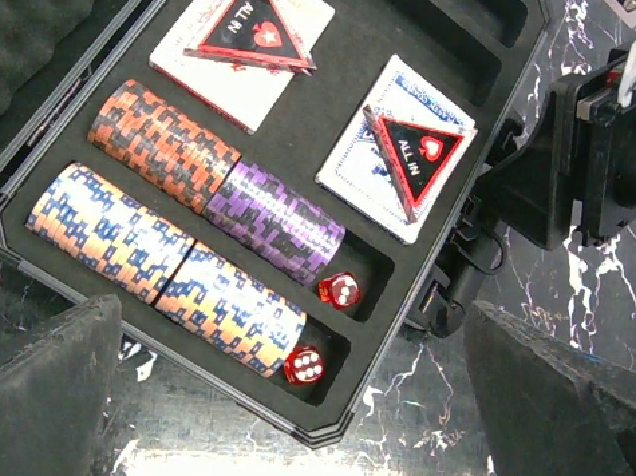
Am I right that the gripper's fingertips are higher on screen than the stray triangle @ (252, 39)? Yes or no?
No
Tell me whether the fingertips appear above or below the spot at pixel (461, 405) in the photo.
Above
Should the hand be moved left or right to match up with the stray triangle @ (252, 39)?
Left
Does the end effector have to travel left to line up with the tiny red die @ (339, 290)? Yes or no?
No
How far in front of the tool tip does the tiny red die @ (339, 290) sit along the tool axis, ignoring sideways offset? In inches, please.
Roughly 4.0 inches
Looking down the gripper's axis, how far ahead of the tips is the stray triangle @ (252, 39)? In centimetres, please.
Roughly 19.9 centimetres
